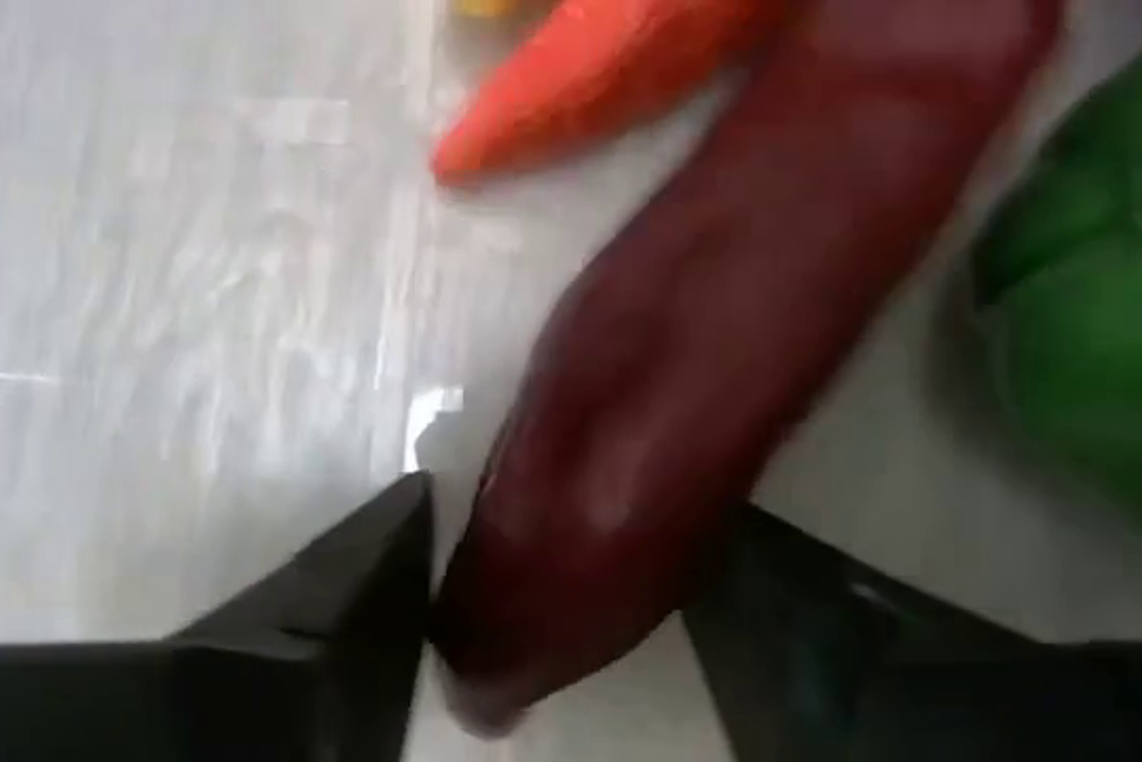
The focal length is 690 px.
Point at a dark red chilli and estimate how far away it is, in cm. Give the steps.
Location: (734, 358)
Edge pixels: (601, 251), (814, 397)
Size in the image = √((814 - 601)² + (397 - 251)²) = 258 px
Actual size ≈ 3.1 cm
Distance = focal length · actual size / size in the image = 690 · 3.1 / 258 = 8.3 cm
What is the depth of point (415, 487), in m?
0.099
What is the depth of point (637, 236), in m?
0.086
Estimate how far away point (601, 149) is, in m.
0.117
